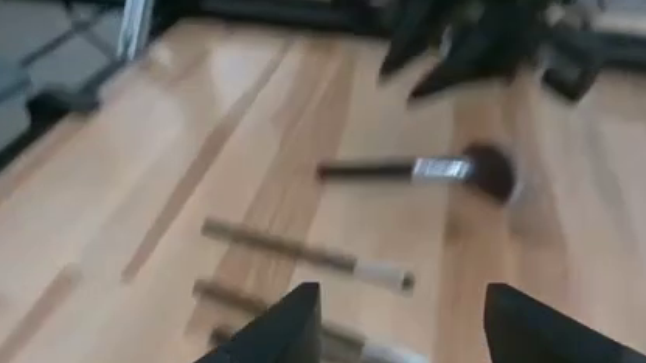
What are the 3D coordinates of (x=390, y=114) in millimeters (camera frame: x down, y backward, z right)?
(-59, -447, 60)

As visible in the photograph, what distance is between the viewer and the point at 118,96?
0.464 meters

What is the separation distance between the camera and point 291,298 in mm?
95

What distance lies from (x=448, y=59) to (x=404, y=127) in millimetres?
97

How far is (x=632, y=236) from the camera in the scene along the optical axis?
12.78 inches

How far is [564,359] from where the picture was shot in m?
0.069

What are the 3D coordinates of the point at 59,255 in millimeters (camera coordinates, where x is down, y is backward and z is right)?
(45, -313, -159)

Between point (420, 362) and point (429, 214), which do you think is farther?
point (429, 214)

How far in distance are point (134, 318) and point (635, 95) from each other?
48.7 cm

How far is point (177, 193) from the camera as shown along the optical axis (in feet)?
1.174

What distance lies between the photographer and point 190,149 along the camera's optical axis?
1.313 feet

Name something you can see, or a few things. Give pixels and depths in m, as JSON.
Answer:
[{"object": "fan brush", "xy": [432, 169], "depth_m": 0.381}]

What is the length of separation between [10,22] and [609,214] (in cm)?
63.8

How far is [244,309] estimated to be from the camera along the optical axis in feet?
0.916

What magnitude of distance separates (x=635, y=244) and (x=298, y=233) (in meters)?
0.225

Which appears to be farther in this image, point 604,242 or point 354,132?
point 354,132

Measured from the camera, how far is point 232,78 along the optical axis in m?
0.494
